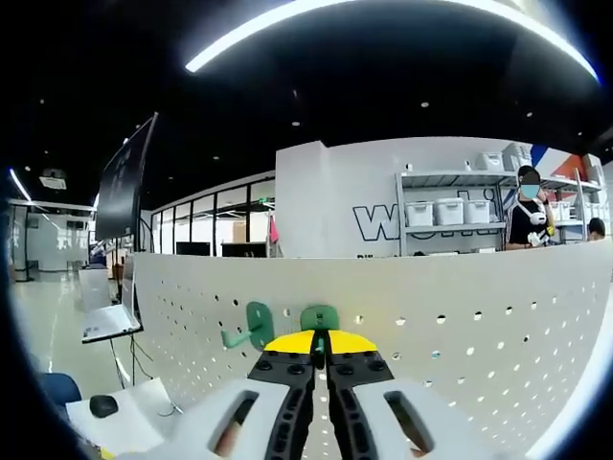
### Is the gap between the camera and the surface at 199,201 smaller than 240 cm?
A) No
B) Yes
A) No

